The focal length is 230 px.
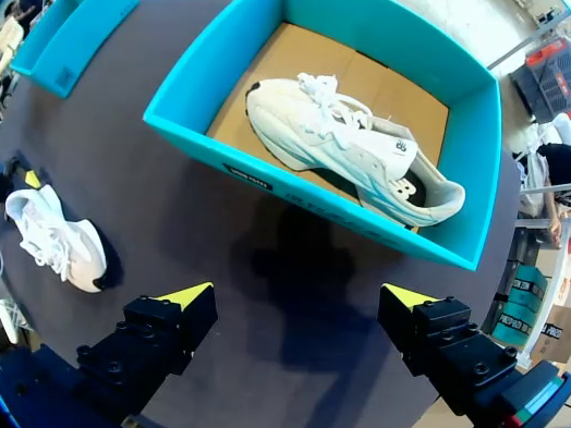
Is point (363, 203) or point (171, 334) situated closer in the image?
point (171, 334)

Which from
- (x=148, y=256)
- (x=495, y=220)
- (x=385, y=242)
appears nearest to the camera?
(x=385, y=242)

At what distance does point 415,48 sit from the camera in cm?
24.1

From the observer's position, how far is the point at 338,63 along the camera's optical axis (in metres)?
0.312

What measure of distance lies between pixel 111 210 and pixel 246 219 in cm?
23.2

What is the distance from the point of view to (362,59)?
0.314 meters

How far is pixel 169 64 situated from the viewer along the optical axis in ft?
0.991

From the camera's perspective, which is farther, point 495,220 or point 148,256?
point 495,220

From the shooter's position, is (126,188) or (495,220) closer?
(126,188)

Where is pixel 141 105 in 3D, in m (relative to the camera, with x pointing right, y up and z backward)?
(-0.247, 0.179, -0.299)

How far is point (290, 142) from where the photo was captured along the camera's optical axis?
24.9 cm

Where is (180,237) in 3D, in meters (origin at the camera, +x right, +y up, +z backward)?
(-0.150, -0.035, -0.303)

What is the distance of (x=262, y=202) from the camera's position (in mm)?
310

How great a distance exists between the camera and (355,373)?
316mm

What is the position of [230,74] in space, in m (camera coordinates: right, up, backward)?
(-0.079, 0.192, -0.271)

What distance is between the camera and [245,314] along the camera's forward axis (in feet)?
1.009

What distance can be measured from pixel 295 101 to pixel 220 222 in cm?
18.4

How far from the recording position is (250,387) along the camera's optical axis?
306 millimetres

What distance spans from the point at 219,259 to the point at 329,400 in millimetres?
326

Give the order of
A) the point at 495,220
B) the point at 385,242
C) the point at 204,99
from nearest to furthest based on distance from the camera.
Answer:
the point at 204,99 → the point at 385,242 → the point at 495,220

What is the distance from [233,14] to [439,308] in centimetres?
31.0

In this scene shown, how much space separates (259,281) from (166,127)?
228 mm

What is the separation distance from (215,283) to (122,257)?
0.540 ft
